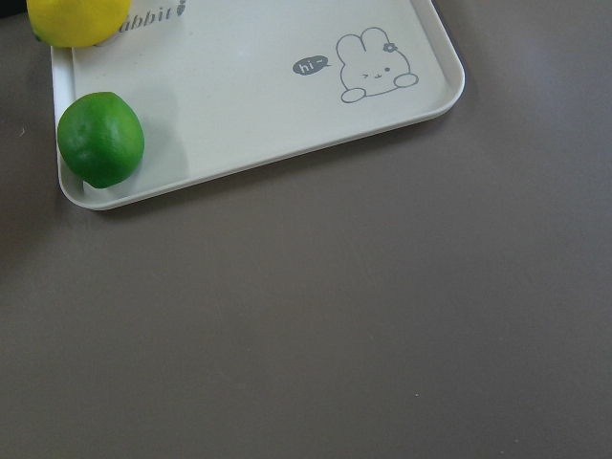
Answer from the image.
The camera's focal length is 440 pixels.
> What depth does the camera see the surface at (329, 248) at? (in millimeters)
303 mm.
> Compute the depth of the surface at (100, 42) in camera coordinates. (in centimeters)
38.1 cm.
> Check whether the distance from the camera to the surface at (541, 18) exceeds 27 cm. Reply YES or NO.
YES.
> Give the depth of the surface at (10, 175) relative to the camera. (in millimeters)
349 mm.
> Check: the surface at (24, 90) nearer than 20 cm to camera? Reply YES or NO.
NO.
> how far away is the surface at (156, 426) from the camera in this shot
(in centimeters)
27.8 cm.
